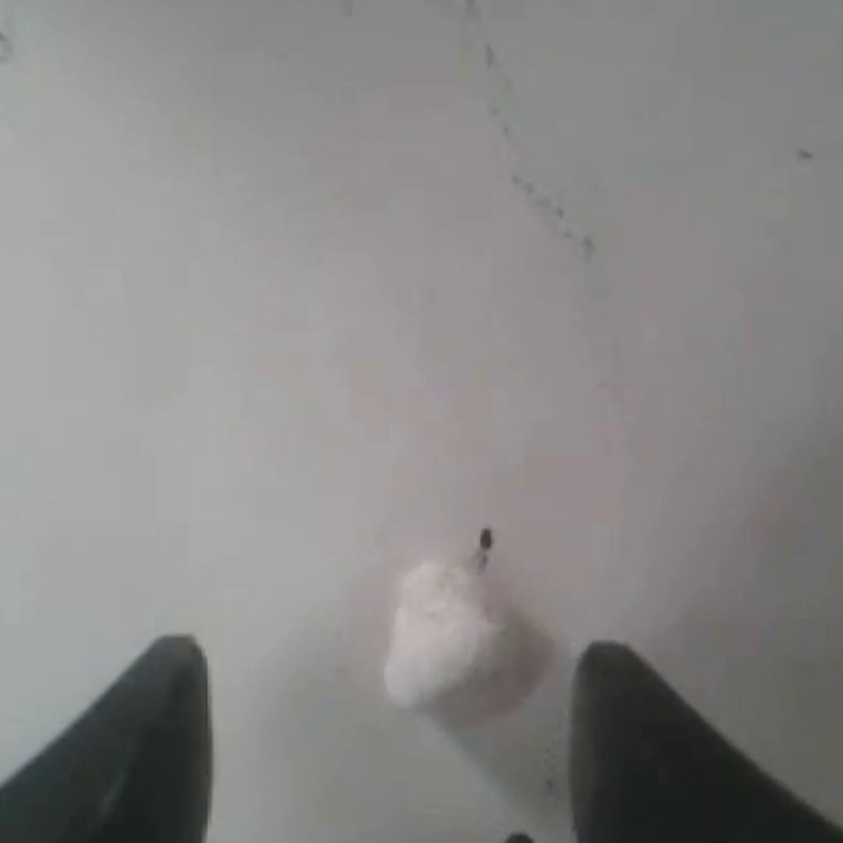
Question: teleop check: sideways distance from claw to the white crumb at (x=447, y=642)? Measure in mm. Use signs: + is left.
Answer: -9

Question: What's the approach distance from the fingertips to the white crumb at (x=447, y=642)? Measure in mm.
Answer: 18

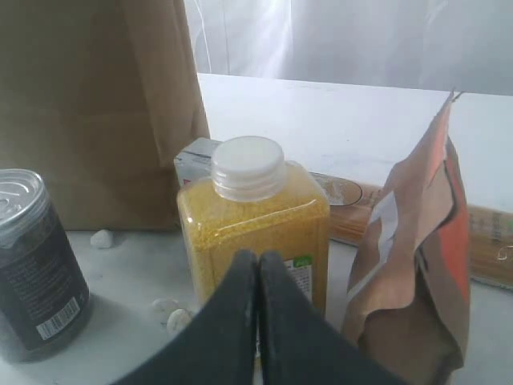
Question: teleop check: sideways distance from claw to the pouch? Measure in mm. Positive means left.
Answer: -74

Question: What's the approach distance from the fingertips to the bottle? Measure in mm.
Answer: 90

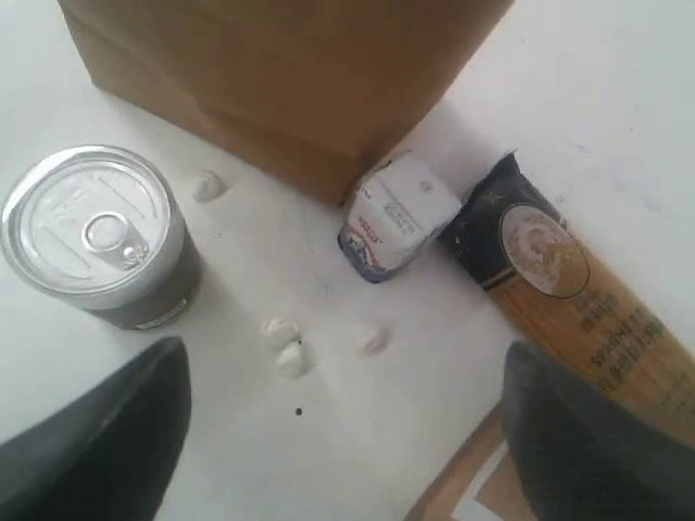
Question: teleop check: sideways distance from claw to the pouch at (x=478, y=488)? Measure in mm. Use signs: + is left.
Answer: -74

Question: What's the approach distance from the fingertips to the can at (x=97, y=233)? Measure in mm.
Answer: 128

